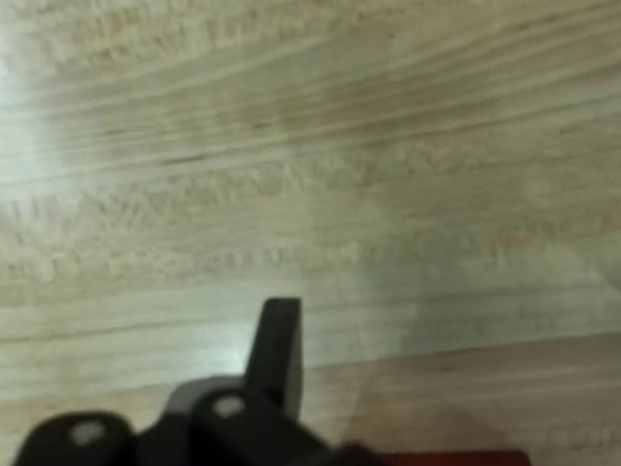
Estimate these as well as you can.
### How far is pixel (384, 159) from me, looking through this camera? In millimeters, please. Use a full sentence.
The estimated depth of pixel (384, 159) from the camera is 168 mm.

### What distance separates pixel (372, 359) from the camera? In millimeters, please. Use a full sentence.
The distance from the camera to pixel (372, 359) is 187 mm.

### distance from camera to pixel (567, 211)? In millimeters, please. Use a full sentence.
Pixel (567, 211) is at a depth of 168 mm.

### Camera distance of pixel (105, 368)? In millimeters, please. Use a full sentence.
The range from the camera to pixel (105, 368) is 196 mm.

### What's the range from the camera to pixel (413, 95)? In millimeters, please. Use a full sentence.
The z-distance from the camera to pixel (413, 95) is 163 mm.

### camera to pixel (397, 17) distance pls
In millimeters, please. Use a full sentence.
Measured from the camera, pixel (397, 17) is 157 mm away.

